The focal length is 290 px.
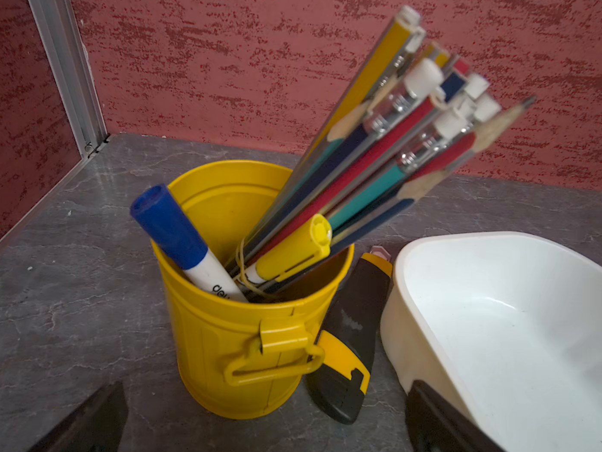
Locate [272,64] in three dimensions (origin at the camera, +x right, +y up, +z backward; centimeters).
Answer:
(-4.0, 19.8, -38.4)

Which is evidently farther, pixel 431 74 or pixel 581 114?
pixel 581 114

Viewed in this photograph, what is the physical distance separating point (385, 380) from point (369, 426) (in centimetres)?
3.4

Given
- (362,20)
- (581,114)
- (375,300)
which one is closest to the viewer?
(375,300)

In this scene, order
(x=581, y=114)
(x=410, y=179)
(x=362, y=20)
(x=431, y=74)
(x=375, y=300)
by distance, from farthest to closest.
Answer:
(x=581, y=114) > (x=362, y=20) > (x=375, y=300) > (x=410, y=179) > (x=431, y=74)

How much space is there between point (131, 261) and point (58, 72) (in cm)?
29.1

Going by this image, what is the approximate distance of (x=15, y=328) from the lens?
177 mm

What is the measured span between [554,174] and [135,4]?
63.3cm

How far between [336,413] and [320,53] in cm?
37.1

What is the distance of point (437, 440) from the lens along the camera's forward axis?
83mm

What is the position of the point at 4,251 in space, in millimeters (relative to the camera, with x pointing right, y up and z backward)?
(-259, -20, -219)

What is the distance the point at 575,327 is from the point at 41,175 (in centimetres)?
56.4

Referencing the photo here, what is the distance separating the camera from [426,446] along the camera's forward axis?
0.088 meters

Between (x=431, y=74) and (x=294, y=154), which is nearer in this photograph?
(x=431, y=74)

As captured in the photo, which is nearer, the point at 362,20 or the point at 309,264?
the point at 309,264

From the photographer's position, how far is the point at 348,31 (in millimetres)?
367

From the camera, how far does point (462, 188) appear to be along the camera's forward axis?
0.426 meters

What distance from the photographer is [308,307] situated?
0.107m

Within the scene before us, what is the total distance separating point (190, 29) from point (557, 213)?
51.4 cm

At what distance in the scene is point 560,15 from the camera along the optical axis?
37.4 centimetres

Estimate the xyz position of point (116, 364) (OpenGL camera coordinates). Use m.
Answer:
(-0.123, -0.086, -0.177)

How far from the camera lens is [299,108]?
0.420 m

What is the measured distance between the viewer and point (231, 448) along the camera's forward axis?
0.525 feet
